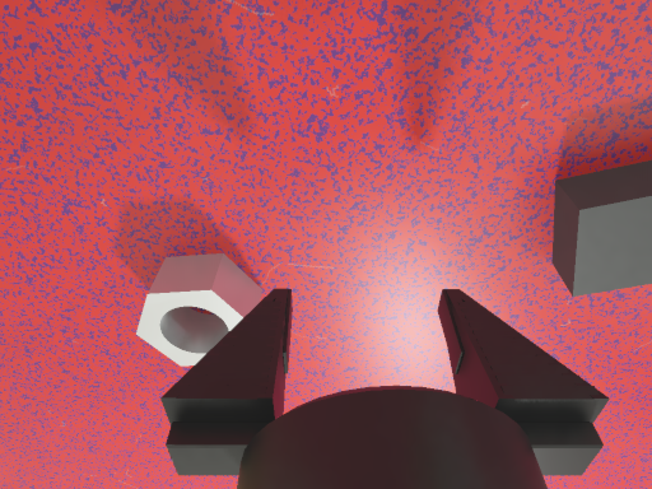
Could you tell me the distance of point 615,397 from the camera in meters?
0.215

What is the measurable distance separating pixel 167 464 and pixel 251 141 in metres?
0.213

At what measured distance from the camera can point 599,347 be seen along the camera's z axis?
0.635 ft

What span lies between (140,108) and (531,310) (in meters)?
0.161

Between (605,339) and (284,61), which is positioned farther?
(605,339)

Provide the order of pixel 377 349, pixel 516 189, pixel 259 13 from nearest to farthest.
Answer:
pixel 259 13 < pixel 516 189 < pixel 377 349

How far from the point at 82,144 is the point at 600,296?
19.5cm

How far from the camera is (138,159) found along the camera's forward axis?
144mm

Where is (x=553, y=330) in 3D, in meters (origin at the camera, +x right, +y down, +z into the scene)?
(0.095, 0.036, 0.188)

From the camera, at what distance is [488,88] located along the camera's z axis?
0.422ft

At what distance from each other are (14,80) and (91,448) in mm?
208

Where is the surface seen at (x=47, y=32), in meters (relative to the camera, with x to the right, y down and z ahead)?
(-0.076, -0.058, 0.122)

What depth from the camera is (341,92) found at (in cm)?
13.0

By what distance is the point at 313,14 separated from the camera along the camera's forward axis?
4.65 inches

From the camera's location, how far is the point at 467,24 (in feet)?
0.390

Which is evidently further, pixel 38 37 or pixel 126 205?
pixel 126 205

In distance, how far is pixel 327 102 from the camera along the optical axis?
0.132m

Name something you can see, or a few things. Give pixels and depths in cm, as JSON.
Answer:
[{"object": "nut", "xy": [201, 289], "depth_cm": 15.1}]
